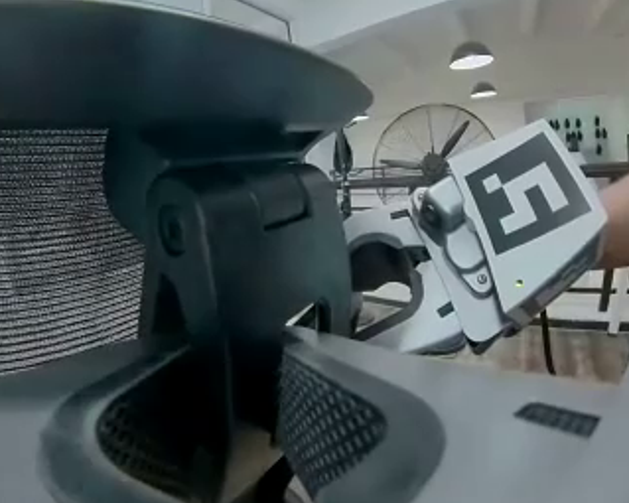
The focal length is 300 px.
Query: Find the depth of pixel [344, 16].
Result: About 6 ft from the camera.
Query: For my depth test, please say which of pixel [501, 182] and pixel [265, 24] is the farther object.
Result: Pixel [265, 24], by depth.
Query: What's the range from the camera to pixel [403, 156]?
Result: 6 ft, roughly.
Query: What's the length of the vector from pixel [442, 139] to pixel [310, 24]?
Result: About 4 ft, straight-line.
